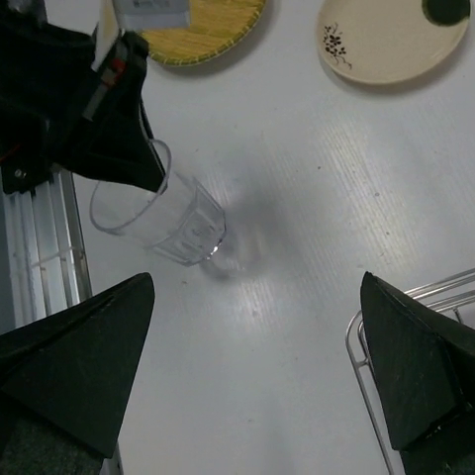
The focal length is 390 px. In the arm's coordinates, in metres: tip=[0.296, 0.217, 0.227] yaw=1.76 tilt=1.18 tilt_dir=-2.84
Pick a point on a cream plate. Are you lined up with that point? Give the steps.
Cream plate: pixel (376, 42)
Going straight down, the gripper lands at: (331, 323)
Offset right in the picture ≈ 0.061 m
Offset up in the picture ≈ 0.288 m
Picture right, in the arm's axes = (cos(yaw), sin(yaw)) = (cos(1.76), sin(1.76)) = (-0.188, 0.982)
Picture up, in the arm's axes = (-sin(yaw), cos(yaw)) = (-0.982, -0.188)
Move = offset right × picture right + offset up × picture up = 0.061 × (-0.188, 0.982) + 0.288 × (-0.982, -0.188) = (-0.294, 0.006) m
Target = tip + move = (0.296, 0.217) + (-0.294, 0.006) = (0.002, 0.223) m
Length of the move = √((-0.294)² + 0.006²) = 0.294 m
Lined up (within 0.02 m)? 0.294 ≥ 0.02, so no
